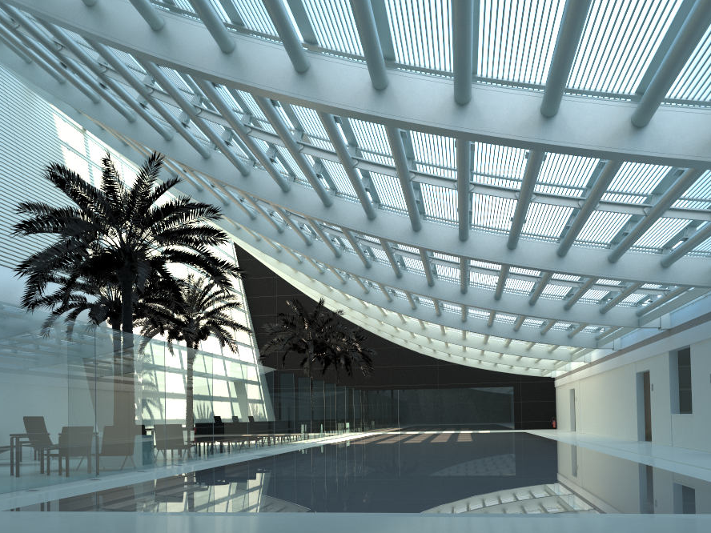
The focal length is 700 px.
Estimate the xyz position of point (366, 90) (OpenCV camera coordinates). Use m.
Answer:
(0.12, -1.98, 8.51)

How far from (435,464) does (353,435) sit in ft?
75.1

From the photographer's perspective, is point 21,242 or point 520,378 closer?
point 21,242

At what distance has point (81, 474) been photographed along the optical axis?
1105 cm

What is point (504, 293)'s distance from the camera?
1994 centimetres

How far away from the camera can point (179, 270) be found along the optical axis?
3606 cm

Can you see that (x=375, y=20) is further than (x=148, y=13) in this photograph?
No

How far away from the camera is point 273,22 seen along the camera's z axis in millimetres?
7688

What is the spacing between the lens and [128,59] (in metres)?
12.4

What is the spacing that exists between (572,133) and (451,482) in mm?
5059

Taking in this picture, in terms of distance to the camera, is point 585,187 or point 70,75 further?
point 70,75

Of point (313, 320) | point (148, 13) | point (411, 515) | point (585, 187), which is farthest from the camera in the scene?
point (313, 320)

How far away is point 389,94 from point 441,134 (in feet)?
2.43

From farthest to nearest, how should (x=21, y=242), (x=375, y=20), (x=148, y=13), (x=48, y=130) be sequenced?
1. (x=48, y=130)
2. (x=21, y=242)
3. (x=148, y=13)
4. (x=375, y=20)

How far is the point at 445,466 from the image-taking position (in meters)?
13.4

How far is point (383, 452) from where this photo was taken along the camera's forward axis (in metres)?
19.0

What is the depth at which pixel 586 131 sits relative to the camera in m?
8.01

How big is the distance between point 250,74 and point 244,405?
41.8 ft

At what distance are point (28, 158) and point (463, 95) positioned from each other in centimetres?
2087

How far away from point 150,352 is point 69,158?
16.4 m

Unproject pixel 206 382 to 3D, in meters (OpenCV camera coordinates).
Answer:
(-3.67, 2.85, 17.00)

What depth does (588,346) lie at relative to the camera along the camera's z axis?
25.1 m

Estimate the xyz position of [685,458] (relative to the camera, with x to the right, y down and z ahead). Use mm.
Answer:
(6628, 3817, 13590)
